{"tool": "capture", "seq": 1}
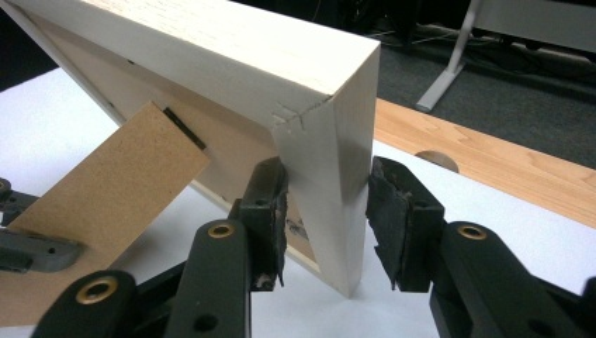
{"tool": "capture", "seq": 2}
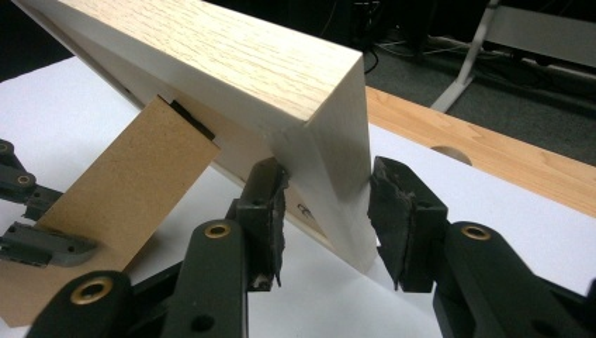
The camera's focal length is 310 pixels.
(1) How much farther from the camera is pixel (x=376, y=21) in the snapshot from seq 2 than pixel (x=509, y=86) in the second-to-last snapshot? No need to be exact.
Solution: 303 mm
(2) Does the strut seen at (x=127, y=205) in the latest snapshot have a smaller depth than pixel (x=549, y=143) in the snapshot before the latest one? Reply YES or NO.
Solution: YES
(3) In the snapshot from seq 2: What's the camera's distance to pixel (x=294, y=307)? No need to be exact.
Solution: 210 mm
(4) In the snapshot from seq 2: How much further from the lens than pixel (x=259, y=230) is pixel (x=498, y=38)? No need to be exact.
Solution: 1244 mm
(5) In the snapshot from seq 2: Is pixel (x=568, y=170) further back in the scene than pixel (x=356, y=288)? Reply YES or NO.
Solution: YES
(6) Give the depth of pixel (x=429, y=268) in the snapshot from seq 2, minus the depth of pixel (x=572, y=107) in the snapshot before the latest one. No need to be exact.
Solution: -1254 mm
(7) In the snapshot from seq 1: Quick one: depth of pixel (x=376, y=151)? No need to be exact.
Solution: 323 mm
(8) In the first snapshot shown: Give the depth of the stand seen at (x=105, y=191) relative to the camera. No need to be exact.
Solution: 175 mm
